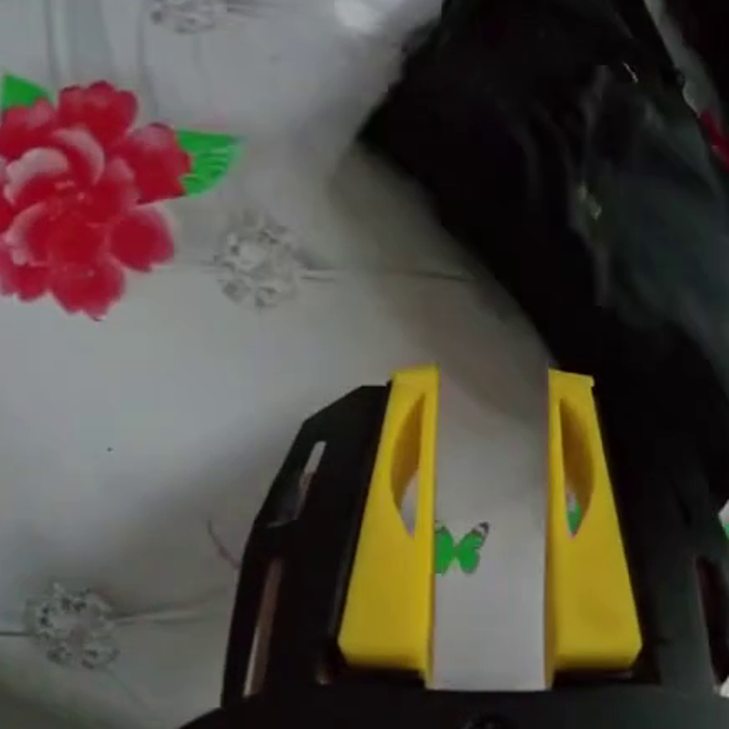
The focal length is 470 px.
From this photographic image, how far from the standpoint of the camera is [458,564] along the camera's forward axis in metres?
0.205

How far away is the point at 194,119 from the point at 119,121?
0.091ft

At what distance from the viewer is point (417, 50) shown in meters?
0.199

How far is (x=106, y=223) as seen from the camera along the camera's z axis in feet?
0.484

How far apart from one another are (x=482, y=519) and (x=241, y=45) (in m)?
0.232

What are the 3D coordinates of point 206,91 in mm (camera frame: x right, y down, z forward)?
(-65, -101, 161)

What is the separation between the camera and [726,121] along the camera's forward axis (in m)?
0.372

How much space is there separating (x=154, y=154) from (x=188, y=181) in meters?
0.016

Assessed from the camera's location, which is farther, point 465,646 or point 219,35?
point 465,646

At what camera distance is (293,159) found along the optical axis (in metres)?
0.177

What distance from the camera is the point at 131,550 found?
0.145 meters

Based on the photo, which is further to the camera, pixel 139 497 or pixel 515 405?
pixel 515 405

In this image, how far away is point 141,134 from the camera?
0.499 feet

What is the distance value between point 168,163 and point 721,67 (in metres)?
0.545

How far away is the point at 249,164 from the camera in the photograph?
0.170 metres

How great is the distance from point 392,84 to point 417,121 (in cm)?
3.3

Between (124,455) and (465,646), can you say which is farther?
(465,646)

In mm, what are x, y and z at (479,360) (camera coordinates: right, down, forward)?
(53, -2, 215)

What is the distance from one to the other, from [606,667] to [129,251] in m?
0.171

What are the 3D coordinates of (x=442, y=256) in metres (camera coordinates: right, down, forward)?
(0.034, -0.049, 0.207)

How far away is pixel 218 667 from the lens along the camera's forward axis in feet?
0.505
